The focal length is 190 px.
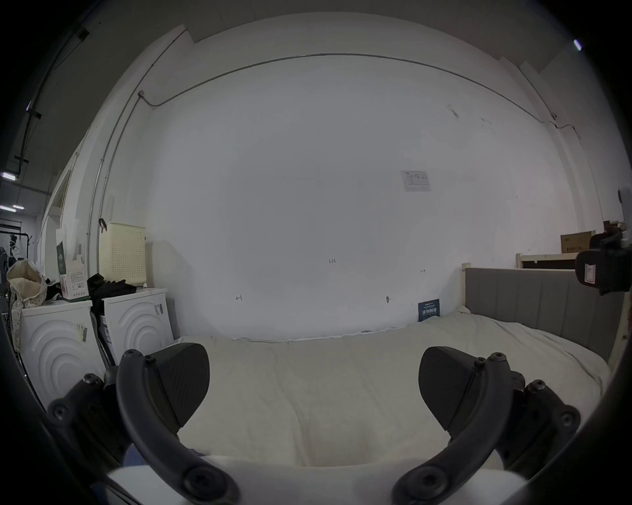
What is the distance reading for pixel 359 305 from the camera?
1147 mm

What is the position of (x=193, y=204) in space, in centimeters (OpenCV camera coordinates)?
(-95.8, -37.9, 123.4)

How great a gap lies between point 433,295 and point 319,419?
1.106 metres

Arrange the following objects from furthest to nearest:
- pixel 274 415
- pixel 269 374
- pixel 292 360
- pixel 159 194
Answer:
pixel 159 194, pixel 292 360, pixel 269 374, pixel 274 415

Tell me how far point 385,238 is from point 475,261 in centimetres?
80.7

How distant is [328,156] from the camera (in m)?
1.200

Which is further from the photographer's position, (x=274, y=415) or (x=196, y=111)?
(x=196, y=111)

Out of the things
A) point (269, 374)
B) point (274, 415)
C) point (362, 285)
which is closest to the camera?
point (274, 415)

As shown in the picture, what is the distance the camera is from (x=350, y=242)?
3.841ft

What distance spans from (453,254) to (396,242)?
0.486m

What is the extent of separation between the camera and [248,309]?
1.177 meters

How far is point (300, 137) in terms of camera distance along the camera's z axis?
121.4cm

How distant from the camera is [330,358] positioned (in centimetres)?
77.8

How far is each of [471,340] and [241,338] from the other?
4.250 ft

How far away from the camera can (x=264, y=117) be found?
123.6 centimetres

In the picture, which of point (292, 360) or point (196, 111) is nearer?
point (292, 360)

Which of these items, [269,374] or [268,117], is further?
[268,117]

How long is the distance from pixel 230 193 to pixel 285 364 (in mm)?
1155

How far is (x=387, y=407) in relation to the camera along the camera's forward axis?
0.405m

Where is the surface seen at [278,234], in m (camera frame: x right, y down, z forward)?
(-0.246, -0.122, 1.192)

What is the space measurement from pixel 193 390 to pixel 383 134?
5.259 ft

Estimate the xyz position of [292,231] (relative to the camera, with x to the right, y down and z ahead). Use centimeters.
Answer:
(-15.3, -14.2, 118.9)

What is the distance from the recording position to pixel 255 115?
1241 mm
